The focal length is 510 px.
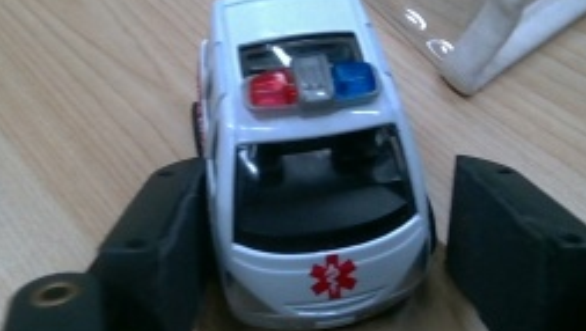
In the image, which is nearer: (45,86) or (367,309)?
(367,309)

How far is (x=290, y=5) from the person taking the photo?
0.093 m

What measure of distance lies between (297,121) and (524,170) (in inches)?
2.66

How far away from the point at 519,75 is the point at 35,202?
12.7 cm

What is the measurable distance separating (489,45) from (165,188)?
0.085 meters

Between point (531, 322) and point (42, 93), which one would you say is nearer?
point (531, 322)

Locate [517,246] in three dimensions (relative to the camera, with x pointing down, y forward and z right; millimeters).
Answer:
(11, 70, 31)

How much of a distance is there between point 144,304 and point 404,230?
0.134 feet

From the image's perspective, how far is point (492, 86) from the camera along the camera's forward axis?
0.134 metres

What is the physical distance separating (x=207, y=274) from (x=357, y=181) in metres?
0.031

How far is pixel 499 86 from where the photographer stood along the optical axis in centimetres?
13.4

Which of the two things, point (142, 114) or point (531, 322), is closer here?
point (531, 322)

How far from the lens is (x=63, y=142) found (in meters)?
0.125

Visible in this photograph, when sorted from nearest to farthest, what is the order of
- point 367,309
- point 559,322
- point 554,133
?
point 559,322, point 367,309, point 554,133

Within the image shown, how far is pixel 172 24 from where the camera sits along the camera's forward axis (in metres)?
0.145

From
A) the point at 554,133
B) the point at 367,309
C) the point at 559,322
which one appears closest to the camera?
the point at 559,322

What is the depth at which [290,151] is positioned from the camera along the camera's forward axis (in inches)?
3.26

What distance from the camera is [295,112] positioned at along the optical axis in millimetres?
82

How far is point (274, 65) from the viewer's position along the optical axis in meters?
0.086

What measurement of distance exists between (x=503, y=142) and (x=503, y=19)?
3.0 cm

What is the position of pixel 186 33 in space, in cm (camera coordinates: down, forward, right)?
(-3.8, 14.4, -3.1)

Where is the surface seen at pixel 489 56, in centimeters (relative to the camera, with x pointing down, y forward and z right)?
(-2.7, 12.2, 4.8)

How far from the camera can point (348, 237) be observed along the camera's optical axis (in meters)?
0.079
